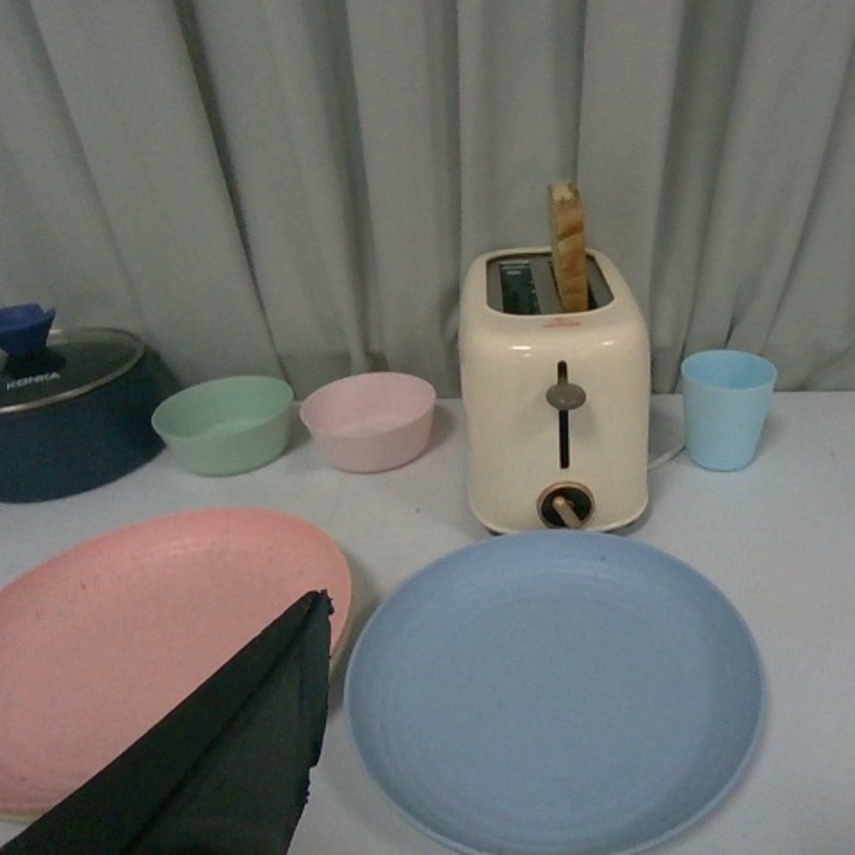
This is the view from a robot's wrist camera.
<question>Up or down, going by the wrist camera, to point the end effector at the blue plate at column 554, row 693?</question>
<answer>down</answer>
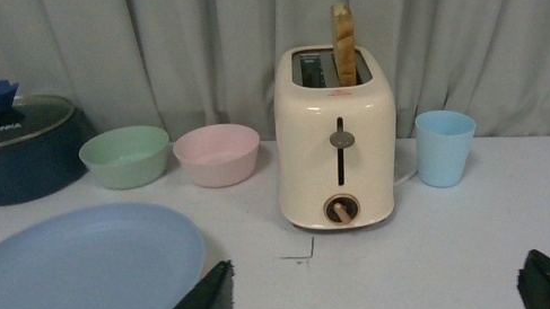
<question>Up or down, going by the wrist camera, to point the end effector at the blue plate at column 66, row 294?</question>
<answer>down</answer>
